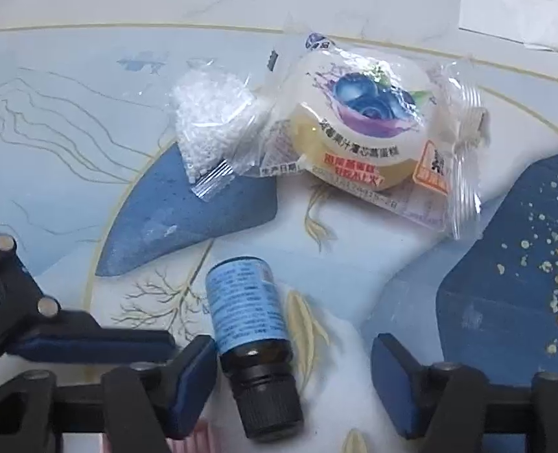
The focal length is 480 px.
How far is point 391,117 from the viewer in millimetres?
177

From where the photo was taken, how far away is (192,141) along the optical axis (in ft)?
0.691

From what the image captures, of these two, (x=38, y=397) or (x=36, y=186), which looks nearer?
(x=38, y=397)

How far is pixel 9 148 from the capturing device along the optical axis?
0.835ft

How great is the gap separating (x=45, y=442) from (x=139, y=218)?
6.12 inches

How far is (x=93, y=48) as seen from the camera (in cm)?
29.8

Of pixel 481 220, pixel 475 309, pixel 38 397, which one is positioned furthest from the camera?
pixel 481 220

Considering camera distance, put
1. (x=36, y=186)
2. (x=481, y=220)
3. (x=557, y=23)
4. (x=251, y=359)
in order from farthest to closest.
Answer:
(x=557, y=23)
(x=36, y=186)
(x=481, y=220)
(x=251, y=359)

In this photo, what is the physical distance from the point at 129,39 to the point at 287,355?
0.244 meters

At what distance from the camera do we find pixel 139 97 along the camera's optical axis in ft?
0.852

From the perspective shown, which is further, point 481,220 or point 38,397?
point 481,220

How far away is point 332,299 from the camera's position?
18.1 centimetres

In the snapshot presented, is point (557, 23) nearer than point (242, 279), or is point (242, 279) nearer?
point (242, 279)

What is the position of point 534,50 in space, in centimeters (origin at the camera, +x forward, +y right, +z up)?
(24.8, 15.3, 10.7)

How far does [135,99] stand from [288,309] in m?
0.155

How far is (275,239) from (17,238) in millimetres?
131

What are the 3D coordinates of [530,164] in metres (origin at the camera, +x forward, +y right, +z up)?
(0.204, 0.118, 0.029)

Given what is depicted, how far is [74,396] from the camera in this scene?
8.6 cm

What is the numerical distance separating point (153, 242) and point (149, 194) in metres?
0.027

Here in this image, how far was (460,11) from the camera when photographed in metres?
0.274

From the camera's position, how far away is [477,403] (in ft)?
0.252

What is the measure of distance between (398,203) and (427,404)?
0.330ft

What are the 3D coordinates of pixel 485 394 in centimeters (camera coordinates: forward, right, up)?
(8.1, 3.8, -3.1)
